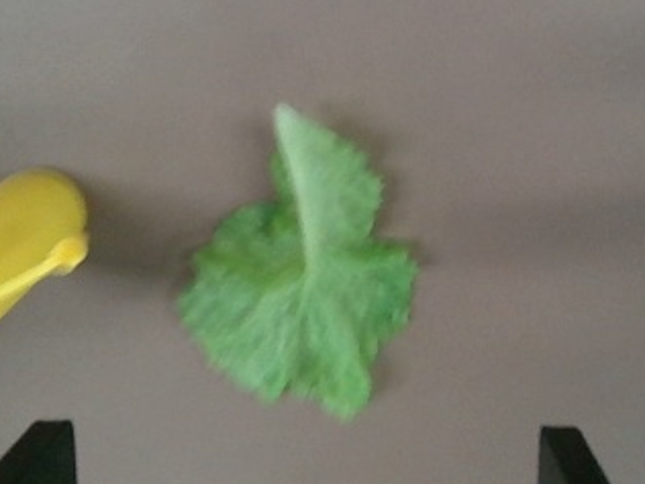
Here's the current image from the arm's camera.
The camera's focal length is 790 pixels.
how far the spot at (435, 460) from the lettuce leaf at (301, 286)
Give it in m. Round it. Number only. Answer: 0.14
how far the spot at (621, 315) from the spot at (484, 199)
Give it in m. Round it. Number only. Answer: 0.10
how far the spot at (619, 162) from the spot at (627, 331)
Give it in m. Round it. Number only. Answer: 0.09
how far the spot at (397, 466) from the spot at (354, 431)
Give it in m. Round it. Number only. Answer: 0.03
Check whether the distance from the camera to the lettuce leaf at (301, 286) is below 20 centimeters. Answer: No.
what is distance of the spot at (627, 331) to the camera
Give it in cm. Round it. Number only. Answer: 42
